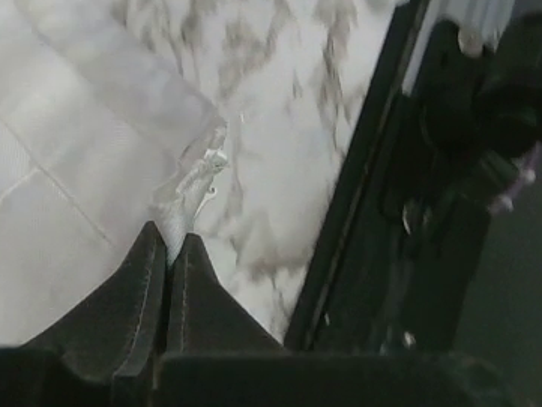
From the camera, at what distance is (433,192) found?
1.690 feet

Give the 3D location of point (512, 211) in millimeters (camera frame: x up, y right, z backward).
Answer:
(-6, 219, -564)

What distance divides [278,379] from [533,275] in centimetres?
58.9

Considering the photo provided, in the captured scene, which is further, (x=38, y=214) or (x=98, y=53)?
(x=98, y=53)

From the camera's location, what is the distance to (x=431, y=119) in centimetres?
50.5

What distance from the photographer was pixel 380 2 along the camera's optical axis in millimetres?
517

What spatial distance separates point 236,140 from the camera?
43.4cm

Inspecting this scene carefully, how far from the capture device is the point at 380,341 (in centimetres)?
48.1

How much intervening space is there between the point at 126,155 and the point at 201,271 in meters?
0.296

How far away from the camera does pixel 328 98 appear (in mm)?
479

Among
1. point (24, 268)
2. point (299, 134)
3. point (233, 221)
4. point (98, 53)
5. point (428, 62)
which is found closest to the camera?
point (24, 268)

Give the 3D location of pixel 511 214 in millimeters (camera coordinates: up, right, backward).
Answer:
(-9, 217, -563)

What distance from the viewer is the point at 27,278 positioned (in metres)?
0.352

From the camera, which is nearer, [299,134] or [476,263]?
[299,134]

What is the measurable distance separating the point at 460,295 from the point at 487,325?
39 millimetres

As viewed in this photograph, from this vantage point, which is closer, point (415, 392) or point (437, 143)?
point (415, 392)

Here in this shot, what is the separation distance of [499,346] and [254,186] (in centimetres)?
26.8

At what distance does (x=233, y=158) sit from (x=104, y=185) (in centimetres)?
9.9

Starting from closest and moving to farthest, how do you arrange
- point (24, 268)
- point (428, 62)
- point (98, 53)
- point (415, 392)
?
1. point (415, 392)
2. point (24, 268)
3. point (98, 53)
4. point (428, 62)

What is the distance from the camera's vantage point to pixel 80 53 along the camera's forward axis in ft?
1.256

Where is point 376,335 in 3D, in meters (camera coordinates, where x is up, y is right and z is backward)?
(-0.103, 0.081, -0.479)

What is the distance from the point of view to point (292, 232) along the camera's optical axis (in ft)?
1.478

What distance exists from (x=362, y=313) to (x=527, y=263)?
0.616ft
